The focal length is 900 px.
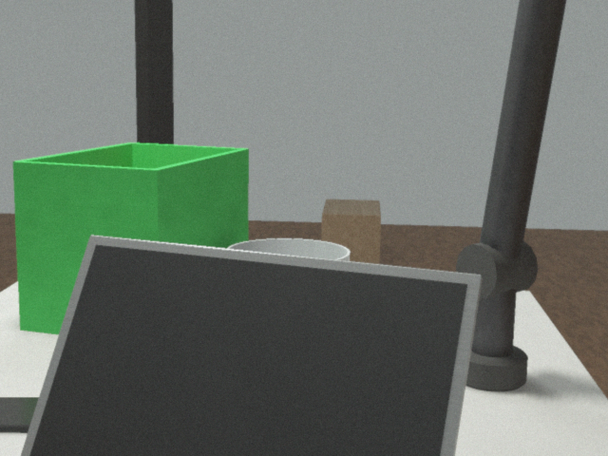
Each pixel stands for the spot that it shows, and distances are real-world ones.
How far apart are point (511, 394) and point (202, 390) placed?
1.318 ft

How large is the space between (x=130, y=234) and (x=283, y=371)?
1.499 ft

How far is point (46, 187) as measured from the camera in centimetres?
112.3

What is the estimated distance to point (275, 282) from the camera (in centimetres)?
73.0

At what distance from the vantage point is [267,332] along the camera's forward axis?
28.15 inches

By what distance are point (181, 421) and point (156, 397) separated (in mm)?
31

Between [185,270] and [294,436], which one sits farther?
[185,270]

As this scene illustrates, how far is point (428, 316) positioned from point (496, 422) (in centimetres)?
26.8

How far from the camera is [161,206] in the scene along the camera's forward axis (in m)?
1.09

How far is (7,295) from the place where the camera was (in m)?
1.34

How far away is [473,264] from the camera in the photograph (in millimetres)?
971

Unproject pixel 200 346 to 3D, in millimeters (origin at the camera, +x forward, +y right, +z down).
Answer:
(728, -84, 96)

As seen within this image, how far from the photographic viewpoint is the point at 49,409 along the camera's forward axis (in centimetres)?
74.9

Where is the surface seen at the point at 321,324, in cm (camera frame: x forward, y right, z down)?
(70.3, 1.4, 7.6)

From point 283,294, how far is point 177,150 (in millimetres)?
701

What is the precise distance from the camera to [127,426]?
721mm

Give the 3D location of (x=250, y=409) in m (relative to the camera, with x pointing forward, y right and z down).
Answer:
(0.694, -0.041, 0.141)

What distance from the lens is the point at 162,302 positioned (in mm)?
755

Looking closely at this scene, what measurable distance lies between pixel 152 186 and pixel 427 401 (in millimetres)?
533
